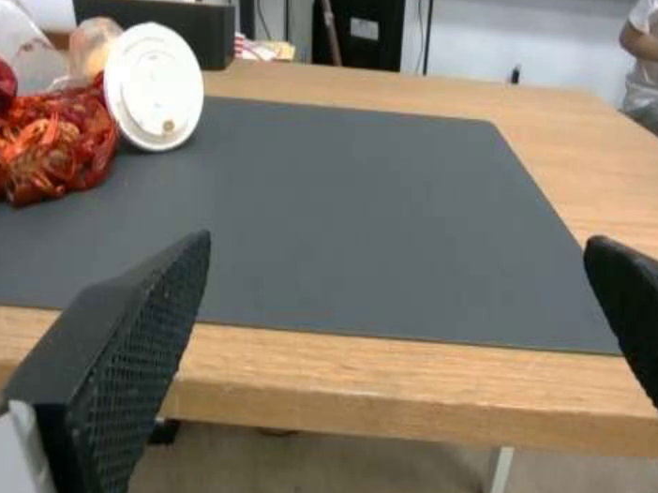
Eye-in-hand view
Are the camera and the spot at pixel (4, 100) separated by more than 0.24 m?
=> Yes
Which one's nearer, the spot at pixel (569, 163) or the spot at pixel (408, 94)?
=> The spot at pixel (569, 163)
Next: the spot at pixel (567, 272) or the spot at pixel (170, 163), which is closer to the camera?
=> The spot at pixel (567, 272)
